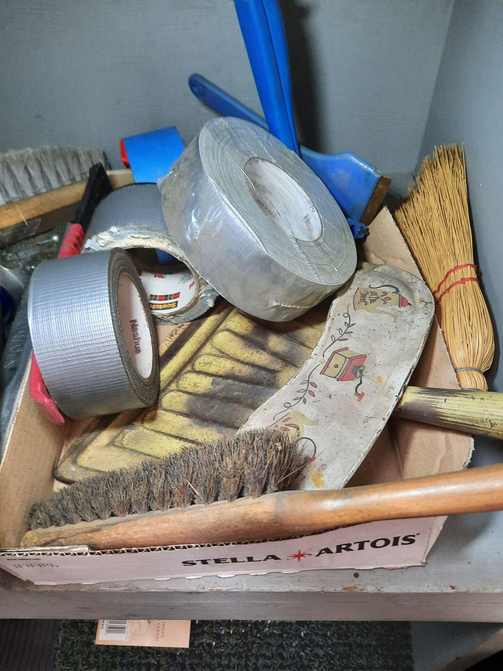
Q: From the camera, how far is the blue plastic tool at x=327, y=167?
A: ~59.4 centimetres
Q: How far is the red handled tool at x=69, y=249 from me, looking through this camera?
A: ~56.5 centimetres
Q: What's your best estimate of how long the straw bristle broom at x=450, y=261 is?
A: ~18.3 centimetres
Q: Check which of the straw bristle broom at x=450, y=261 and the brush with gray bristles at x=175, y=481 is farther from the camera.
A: the straw bristle broom
